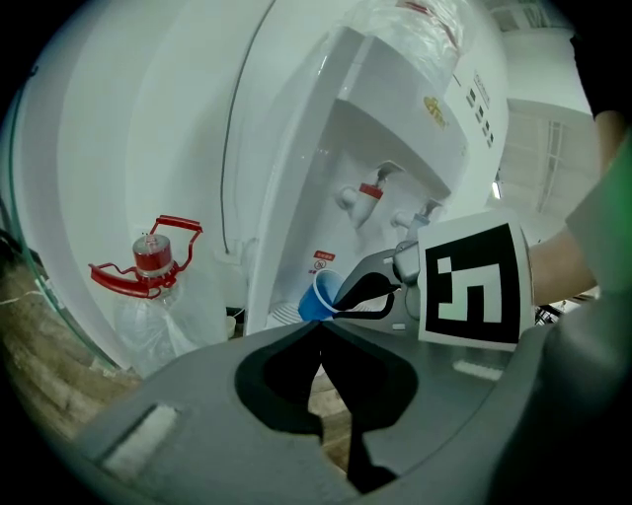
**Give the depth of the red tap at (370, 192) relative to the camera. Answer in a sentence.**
It's roughly 136 millimeters from the lens.

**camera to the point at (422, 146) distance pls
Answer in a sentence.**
It's roughly 137 millimeters from the lens.

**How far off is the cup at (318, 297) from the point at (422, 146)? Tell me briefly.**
Just about 231 millimeters.

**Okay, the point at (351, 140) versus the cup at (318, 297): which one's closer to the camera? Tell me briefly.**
Going with the point at (351, 140).

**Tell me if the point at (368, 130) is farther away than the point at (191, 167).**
No.

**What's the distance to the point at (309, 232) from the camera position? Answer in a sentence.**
The depth is 195 millimeters.

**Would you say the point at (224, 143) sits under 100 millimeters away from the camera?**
No.

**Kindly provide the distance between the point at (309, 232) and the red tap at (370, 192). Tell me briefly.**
About 92 millimeters apart.

